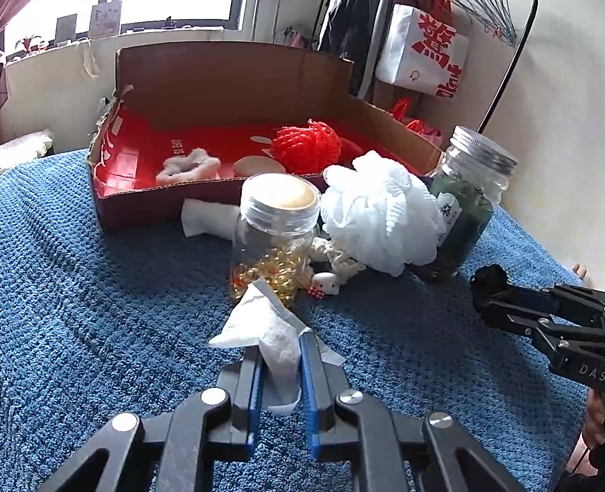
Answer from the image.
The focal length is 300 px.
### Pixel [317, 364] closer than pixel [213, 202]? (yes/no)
Yes.

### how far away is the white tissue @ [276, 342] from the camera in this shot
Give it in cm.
About 10.9 cm.

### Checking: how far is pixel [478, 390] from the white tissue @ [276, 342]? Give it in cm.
About 15.8 cm.

